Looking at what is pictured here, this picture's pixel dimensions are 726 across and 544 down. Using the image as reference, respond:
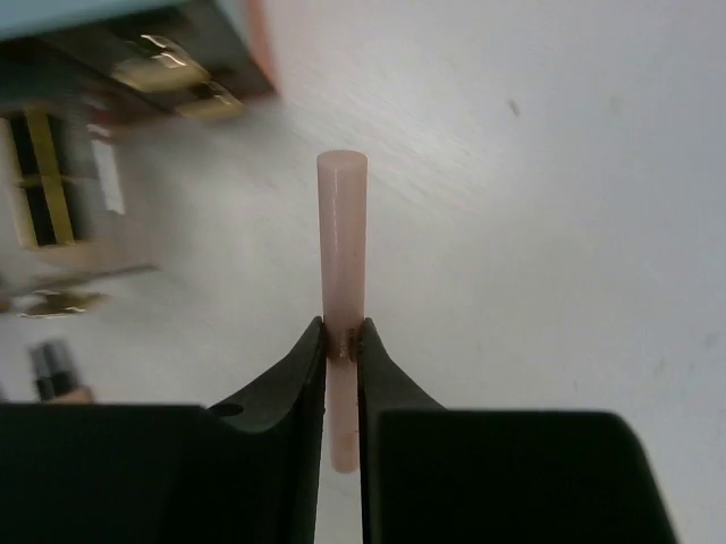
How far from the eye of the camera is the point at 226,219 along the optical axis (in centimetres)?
33.6

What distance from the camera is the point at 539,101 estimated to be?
32.1 cm

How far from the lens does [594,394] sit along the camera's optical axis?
342mm

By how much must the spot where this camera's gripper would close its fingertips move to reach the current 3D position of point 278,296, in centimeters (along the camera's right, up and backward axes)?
(-5.9, 0.3, -19.1)

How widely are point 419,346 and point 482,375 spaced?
0.179 feet

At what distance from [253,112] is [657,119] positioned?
29.5cm

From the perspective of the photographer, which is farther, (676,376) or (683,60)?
(676,376)

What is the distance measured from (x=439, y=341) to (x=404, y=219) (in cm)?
9.7

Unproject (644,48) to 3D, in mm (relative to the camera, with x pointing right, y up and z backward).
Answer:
(202, 165, -314)

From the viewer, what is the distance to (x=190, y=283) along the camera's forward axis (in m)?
0.34

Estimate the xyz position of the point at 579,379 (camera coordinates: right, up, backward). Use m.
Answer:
(0.167, -0.078, -0.341)

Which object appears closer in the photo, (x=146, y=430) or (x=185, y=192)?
(x=146, y=430)

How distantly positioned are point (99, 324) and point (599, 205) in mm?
394

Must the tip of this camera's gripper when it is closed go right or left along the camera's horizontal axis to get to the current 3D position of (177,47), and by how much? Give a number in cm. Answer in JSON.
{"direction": "left", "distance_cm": 8.6}

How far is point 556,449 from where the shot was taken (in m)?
0.03

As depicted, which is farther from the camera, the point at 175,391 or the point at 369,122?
the point at 175,391

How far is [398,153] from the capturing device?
0.33 meters

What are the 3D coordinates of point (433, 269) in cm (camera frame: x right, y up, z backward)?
(5.3, 0.7, -33.5)

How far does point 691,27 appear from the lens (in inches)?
12.29

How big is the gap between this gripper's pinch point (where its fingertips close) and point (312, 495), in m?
0.06

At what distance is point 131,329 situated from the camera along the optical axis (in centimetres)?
34.6

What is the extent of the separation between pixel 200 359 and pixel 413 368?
0.17 meters

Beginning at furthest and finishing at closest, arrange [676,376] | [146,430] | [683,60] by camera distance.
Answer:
[676,376], [683,60], [146,430]

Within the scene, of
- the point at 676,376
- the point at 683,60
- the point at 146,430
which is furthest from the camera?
the point at 676,376

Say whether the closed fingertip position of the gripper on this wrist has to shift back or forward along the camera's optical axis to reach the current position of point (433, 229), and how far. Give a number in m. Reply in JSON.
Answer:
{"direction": "forward", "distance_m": 0.183}

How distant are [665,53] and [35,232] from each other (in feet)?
1.39

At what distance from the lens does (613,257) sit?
1.084 ft
